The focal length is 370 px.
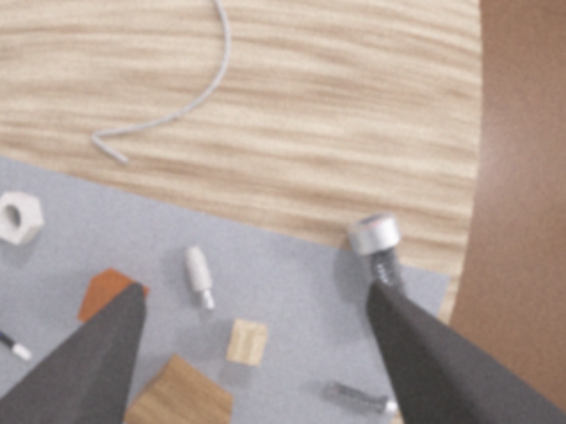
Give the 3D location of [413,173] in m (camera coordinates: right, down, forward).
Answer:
(0.087, -0.024, 0.232)

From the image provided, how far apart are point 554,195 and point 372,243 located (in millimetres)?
1081

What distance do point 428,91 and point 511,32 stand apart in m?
1.006

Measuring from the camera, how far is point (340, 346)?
0.237 m

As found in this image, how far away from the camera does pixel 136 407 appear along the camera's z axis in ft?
0.651

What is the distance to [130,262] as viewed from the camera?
225mm

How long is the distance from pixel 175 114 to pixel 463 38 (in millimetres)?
212

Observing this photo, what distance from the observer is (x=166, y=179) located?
223mm

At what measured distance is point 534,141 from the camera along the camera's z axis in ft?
2.995

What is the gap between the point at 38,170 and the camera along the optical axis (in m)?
0.216

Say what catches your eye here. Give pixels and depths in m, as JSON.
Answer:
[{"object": "nut", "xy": [8, 218], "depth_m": 0.209}, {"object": "plug", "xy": [200, 277], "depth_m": 0.216}, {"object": "bolt", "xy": [381, 403], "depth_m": 0.232}, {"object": "block", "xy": [246, 342], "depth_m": 0.212}]

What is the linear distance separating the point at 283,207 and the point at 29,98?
200mm

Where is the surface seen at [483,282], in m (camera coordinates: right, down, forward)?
(0.574, 0.202, 0.934)

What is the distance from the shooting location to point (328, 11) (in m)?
0.220

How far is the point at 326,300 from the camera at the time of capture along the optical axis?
0.766ft
